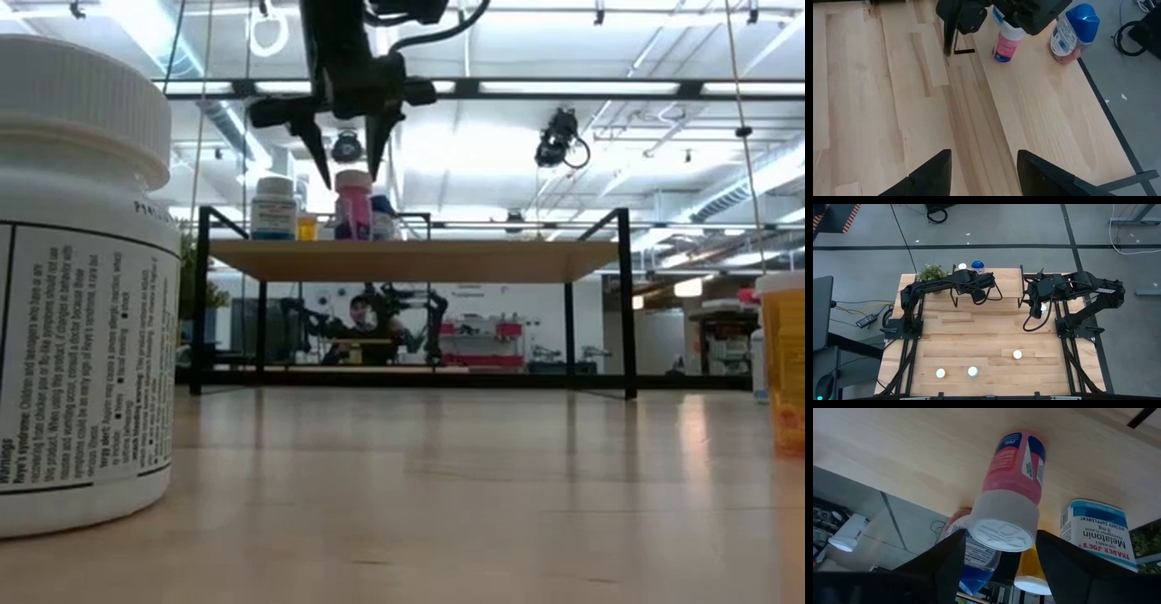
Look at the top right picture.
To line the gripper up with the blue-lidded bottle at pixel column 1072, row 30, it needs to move 16.4 cm right.
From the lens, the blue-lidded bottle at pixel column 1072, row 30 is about 35.6 cm away.
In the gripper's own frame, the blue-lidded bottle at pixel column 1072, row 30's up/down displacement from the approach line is 7.3 cm up.
